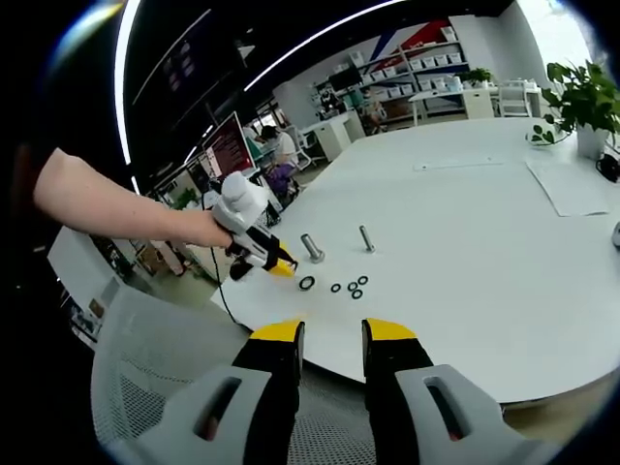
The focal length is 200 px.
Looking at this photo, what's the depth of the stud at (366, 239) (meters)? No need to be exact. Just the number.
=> 0.4
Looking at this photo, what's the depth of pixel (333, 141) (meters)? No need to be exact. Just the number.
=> 3.8
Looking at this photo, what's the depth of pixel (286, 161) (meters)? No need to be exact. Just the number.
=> 3.2
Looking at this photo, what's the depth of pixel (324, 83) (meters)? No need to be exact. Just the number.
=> 4.6
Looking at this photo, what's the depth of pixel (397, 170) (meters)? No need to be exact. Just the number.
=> 0.6
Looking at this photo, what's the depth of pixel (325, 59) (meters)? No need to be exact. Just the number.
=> 4.5
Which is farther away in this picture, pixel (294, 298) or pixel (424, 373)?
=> pixel (294, 298)
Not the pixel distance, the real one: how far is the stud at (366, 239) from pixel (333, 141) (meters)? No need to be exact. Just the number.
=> 3.9
